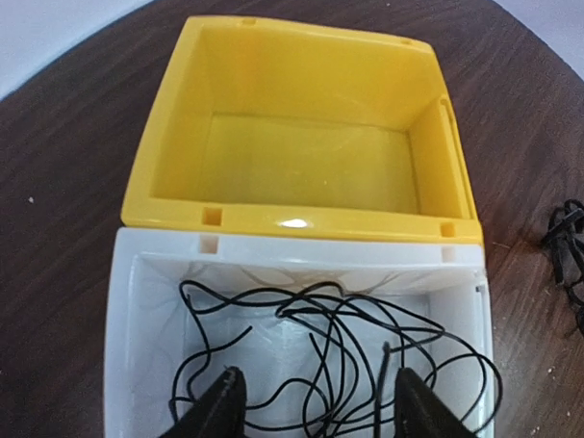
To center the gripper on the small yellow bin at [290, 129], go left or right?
left
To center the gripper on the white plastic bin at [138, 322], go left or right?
left
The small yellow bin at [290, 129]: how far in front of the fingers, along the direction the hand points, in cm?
16.1 cm
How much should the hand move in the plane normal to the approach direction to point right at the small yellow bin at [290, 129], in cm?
2.1 cm left; 5.2 cm up
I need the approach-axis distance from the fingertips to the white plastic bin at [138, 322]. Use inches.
0.3 in
